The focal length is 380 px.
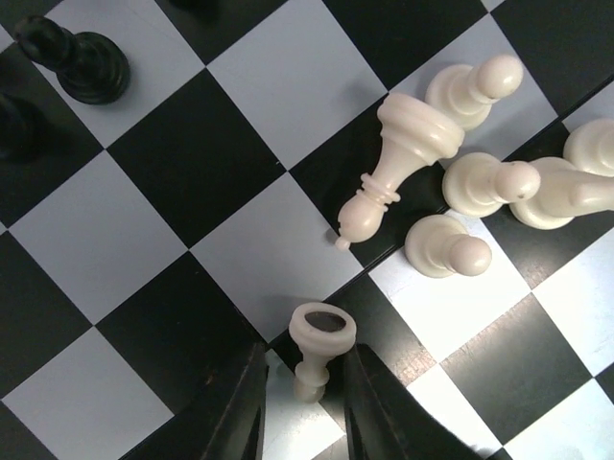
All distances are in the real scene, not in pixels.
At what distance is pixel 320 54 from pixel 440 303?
0.229ft

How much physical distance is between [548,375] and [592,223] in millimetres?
43

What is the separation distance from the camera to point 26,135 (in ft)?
0.282

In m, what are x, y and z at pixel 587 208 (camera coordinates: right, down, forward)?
(0.057, -0.005, 0.075)

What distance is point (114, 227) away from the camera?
0.303 feet

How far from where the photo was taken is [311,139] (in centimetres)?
9.2

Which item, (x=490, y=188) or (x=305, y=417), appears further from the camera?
(x=305, y=417)

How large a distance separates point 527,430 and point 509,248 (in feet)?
0.170

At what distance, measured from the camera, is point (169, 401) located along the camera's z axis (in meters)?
0.098

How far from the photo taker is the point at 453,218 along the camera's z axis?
0.091m

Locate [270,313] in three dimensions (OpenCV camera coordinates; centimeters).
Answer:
(-0.9, 2.1, 9.6)

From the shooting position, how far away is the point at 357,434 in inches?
3.21

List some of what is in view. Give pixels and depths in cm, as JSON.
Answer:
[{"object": "board", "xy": [115, 240], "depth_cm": 9.3}]

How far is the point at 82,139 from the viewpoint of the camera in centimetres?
9.0

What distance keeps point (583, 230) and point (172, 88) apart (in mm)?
111

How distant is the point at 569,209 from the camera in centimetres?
8.0
